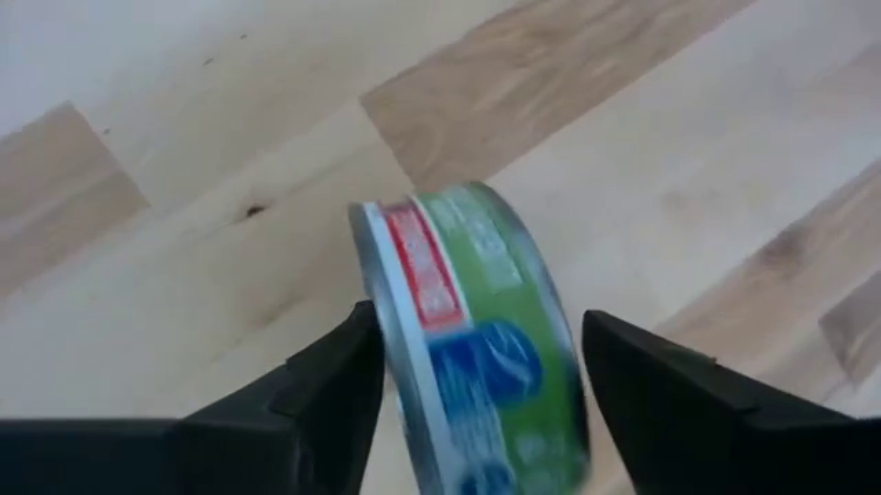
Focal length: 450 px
Say the depth of the green-labelled tuna tin at pixel (460,288). 8.2 cm
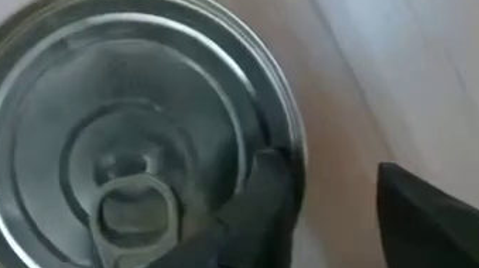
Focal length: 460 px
Say the depth of the lid at pixel (102,96). 14.1 cm
